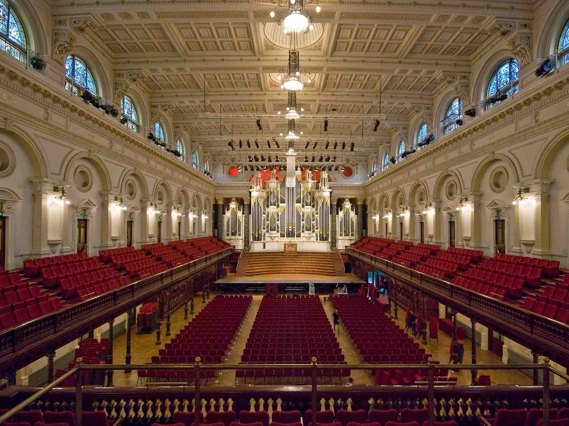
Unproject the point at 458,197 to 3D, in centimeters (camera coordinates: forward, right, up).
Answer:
(1637, 862, 77)

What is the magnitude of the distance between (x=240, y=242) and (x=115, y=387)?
1084 inches

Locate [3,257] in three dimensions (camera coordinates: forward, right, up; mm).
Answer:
(10379, -8377, -1323)

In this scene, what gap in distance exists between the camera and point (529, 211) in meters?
11.5

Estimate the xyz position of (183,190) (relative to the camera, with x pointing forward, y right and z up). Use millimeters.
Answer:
(25442, -7489, 1698)

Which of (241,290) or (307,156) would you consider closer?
(241,290)

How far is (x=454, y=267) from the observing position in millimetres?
13711

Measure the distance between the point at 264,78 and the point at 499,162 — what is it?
1159 centimetres

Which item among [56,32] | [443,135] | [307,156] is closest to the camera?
[56,32]

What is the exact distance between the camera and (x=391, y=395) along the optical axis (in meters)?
4.70

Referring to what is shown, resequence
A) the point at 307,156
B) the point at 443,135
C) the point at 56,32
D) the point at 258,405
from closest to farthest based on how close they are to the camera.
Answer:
the point at 258,405
the point at 56,32
the point at 443,135
the point at 307,156

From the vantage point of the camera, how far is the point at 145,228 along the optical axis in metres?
18.8

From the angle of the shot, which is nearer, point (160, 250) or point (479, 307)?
point (479, 307)

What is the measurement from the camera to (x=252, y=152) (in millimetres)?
32073

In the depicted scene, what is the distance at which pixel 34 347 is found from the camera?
6.60 meters

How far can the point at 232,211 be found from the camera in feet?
106

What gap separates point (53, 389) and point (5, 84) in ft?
29.6

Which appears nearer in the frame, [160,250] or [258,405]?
[258,405]

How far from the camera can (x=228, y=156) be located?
34.1 m

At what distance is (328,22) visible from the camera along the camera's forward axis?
38.8ft

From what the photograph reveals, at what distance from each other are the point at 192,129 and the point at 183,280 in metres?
14.5

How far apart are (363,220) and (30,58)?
2888cm

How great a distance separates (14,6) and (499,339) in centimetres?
1931
